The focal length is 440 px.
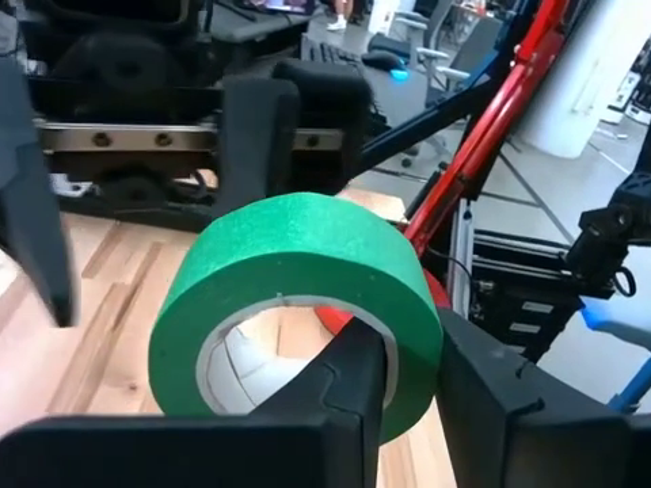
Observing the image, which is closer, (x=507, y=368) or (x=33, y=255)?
(x=507, y=368)

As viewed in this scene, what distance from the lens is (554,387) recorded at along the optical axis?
0.206 ft

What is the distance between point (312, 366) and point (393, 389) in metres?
0.027

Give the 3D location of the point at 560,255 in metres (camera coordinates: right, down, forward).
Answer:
(0.332, 0.016, 0.588)

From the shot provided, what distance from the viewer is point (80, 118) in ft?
0.569

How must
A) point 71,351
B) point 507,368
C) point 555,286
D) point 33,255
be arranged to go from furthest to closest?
point 555,286 → point 71,351 → point 33,255 → point 507,368

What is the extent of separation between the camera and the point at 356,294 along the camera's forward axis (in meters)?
0.085

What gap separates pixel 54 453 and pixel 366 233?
0.066 m

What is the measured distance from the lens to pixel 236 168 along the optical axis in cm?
16.9

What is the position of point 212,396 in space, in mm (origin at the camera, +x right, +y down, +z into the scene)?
(-24, 33, 98)

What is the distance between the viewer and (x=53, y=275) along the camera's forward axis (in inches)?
5.51

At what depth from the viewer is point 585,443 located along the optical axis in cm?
4.0

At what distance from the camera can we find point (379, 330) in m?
0.087

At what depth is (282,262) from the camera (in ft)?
0.270

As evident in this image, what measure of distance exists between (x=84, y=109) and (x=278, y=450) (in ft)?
0.569

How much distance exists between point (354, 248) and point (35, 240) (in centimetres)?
10.7

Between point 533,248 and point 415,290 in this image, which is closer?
point 415,290

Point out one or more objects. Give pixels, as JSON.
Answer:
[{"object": "green roll", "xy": [303, 305]}]
